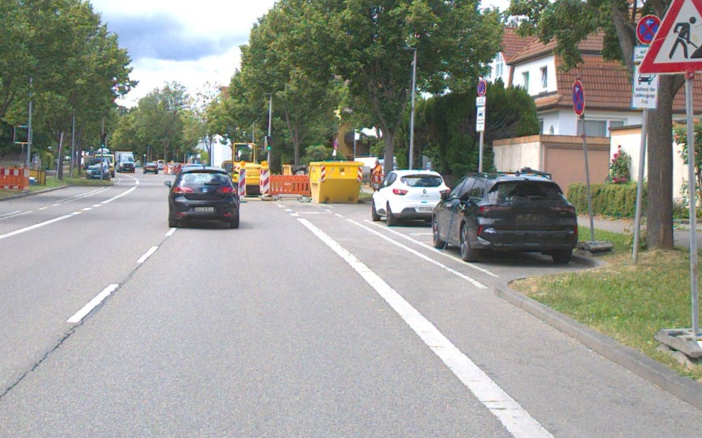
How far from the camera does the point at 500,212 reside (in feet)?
53.4

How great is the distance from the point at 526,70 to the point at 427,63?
37.5ft

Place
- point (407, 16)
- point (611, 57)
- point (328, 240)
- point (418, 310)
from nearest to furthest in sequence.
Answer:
1. point (418, 310)
2. point (611, 57)
3. point (328, 240)
4. point (407, 16)

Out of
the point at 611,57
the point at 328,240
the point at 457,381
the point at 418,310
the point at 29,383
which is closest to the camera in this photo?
the point at 29,383

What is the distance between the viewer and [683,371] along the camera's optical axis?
7.64 meters

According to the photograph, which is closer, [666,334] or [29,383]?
[29,383]

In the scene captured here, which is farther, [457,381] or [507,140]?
[507,140]

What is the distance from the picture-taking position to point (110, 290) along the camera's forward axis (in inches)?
479

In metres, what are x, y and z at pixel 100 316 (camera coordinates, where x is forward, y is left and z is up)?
(10.12, 2.55, -0.95)

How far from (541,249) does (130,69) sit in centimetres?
5162

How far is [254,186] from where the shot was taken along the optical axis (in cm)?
4831

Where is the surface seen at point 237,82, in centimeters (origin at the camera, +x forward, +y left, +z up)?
(7272, 828, 954)

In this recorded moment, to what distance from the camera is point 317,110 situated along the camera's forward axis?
71.9 m

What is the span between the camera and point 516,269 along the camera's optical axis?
15.7 metres

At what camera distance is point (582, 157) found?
3832 cm

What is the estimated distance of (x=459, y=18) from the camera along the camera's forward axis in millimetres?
40209

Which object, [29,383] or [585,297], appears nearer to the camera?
[29,383]

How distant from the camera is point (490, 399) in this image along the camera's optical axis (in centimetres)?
692

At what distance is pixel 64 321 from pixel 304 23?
33104 mm

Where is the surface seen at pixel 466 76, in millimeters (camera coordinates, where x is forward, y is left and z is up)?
(42437, -4862, 5728)

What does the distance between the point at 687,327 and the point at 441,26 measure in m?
33.7

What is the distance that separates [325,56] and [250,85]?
101ft

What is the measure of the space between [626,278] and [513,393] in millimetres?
6959
